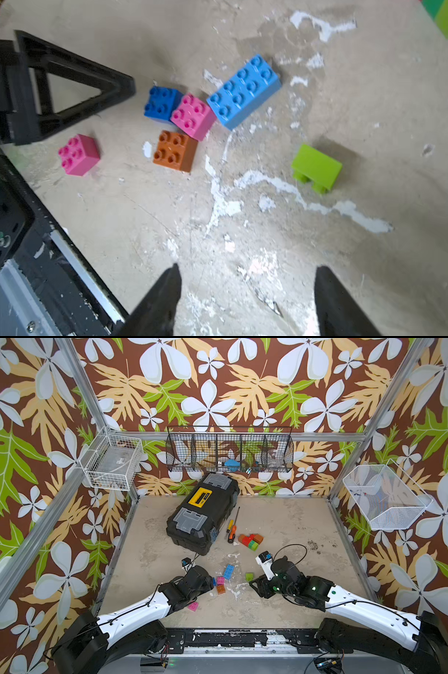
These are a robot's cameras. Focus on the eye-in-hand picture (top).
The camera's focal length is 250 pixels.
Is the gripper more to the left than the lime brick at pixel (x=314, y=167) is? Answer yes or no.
yes
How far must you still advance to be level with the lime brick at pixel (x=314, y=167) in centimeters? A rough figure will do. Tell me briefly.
Approx. 9 centimeters.
